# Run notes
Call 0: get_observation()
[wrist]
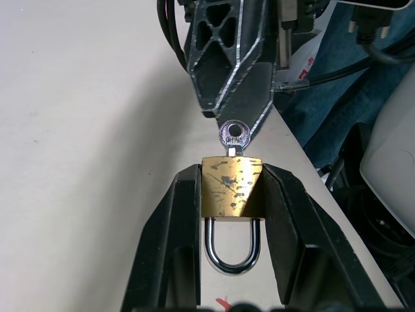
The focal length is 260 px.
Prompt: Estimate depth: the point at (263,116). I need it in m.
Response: 0.103 m.

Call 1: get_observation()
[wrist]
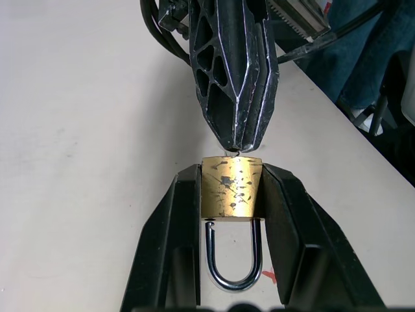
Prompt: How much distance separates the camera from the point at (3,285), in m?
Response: 0.187 m.

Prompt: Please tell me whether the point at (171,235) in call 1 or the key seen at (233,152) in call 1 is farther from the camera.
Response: The key seen at (233,152) in call 1.

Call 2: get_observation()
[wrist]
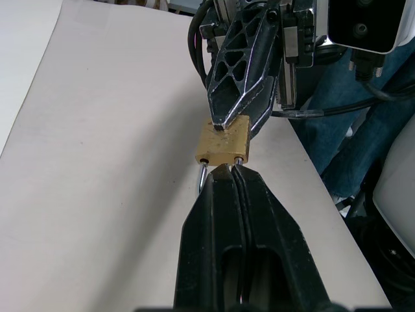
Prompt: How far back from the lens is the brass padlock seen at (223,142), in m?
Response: 0.111 m.

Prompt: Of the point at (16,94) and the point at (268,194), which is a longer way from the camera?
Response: The point at (16,94).

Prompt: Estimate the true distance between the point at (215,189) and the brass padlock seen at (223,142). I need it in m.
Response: 0.039 m.

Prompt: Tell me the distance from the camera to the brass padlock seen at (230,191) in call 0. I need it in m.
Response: 0.095 m.

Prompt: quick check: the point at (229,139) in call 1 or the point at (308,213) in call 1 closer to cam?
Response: The point at (308,213) in call 1.

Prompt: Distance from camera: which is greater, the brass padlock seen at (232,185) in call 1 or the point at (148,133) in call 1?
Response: The point at (148,133) in call 1.

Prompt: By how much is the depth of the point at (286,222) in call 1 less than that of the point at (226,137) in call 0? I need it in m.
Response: 0.034 m.

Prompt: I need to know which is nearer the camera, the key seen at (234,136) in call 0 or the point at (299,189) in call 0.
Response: The point at (299,189) in call 0.

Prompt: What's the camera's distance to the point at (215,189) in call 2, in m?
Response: 0.076 m.

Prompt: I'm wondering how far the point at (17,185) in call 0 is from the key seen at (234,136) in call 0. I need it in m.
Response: 0.235 m.

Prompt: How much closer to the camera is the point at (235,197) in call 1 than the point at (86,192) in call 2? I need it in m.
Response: 0.181 m.

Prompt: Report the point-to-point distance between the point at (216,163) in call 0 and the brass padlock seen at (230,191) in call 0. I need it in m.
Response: 0.012 m.

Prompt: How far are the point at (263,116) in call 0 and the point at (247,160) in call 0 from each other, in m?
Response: 0.020 m.

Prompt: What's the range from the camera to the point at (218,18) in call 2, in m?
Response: 0.154 m.

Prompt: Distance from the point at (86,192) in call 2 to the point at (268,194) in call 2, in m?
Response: 0.252 m.

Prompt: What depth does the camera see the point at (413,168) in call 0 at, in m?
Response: 0.227 m.

